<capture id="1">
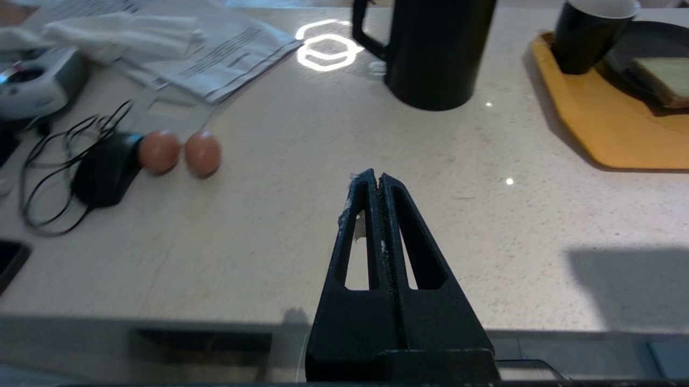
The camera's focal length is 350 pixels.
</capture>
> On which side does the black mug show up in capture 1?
right
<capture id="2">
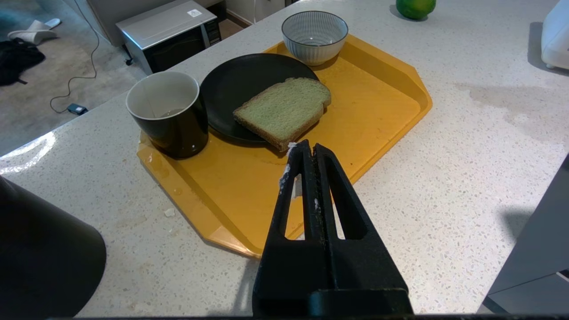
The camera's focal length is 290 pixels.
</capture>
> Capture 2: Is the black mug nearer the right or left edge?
left
